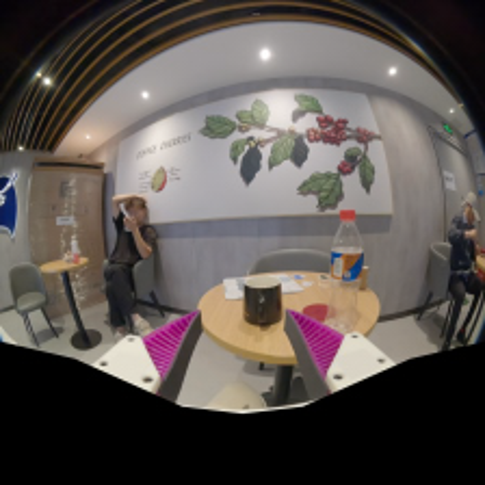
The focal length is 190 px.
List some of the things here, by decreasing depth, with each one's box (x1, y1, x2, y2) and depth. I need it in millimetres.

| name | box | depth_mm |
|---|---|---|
| coffee cherry wall picture | [152, 167, 167, 193] | 1767 |
| gray chair | [126, 253, 186, 333] | 1632 |
| coffee cherry wall picture | [199, 93, 381, 210] | 1384 |
| gray chair | [249, 249, 331, 275] | 1265 |
| white paper | [223, 275, 303, 301] | 660 |
| small round wooden table | [197, 271, 381, 405] | 438 |
| red round lid | [303, 303, 333, 323] | 429 |
| black mug | [245, 277, 281, 325] | 399 |
| red round lid | [340, 210, 355, 221] | 291 |
| clear plastic bottle | [325, 210, 364, 333] | 286 |

